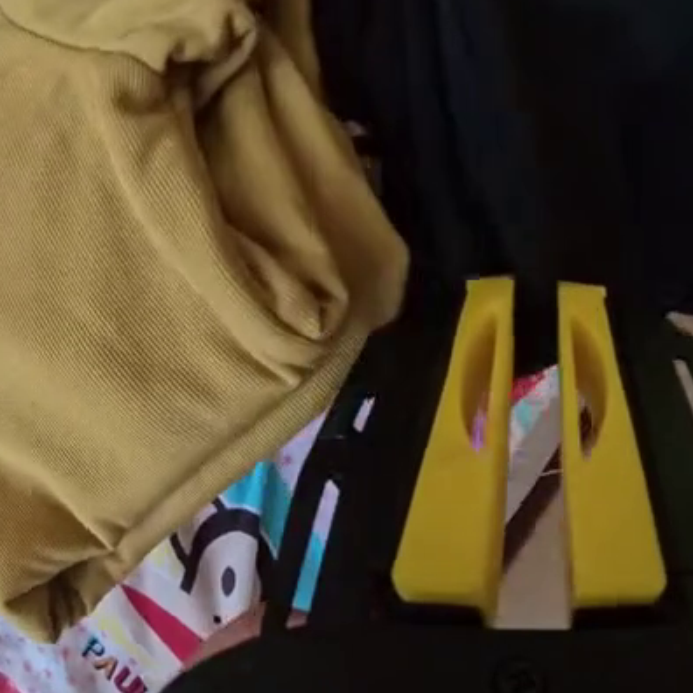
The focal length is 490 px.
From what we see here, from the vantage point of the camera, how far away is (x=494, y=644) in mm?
52

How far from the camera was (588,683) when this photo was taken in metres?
0.04

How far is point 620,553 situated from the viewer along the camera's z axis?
0.06 metres

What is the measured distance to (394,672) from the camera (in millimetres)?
53

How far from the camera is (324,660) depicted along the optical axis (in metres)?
0.06

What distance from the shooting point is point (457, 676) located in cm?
5.0

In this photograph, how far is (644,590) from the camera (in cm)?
5.6

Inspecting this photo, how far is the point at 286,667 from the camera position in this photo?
0.06 meters
